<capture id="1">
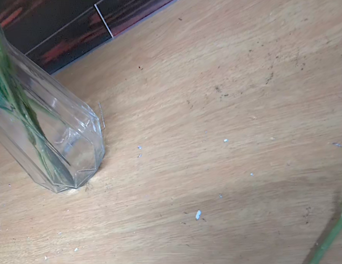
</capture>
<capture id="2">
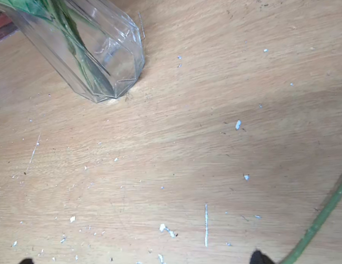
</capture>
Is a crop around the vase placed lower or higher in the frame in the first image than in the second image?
lower

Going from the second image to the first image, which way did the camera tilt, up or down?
up

